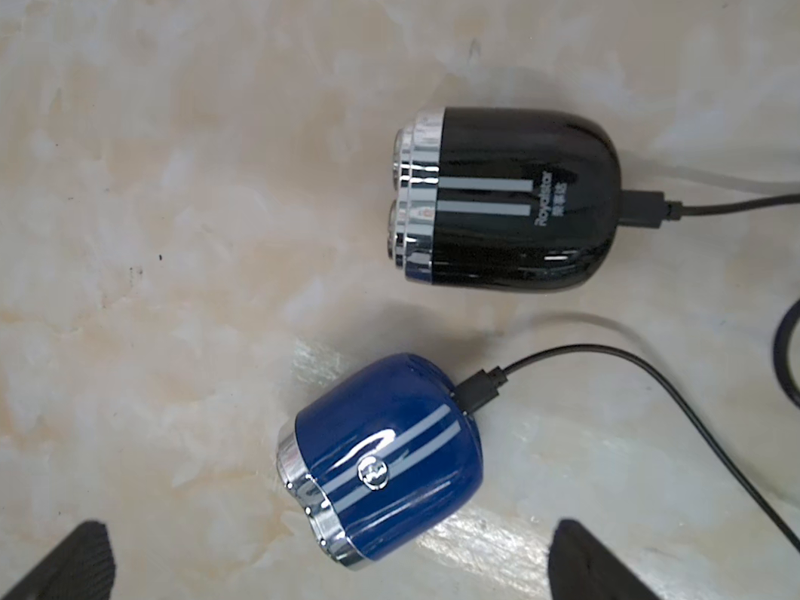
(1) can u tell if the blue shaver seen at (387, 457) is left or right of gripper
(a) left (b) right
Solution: b
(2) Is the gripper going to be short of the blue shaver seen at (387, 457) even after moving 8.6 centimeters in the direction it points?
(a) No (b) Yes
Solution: a
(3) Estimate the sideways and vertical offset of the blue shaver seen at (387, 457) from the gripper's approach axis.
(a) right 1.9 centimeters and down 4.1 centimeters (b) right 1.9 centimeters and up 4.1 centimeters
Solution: a
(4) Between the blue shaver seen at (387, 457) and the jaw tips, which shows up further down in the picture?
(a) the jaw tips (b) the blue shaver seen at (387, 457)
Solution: a
